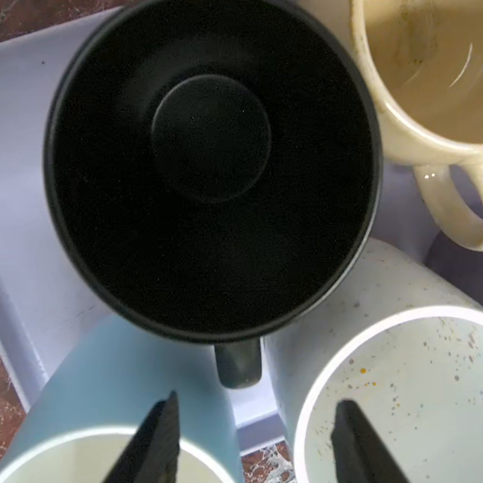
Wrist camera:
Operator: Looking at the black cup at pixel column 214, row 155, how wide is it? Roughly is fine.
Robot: roughly 9 cm
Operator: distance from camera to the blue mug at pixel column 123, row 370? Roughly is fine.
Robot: Approximately 15 cm.
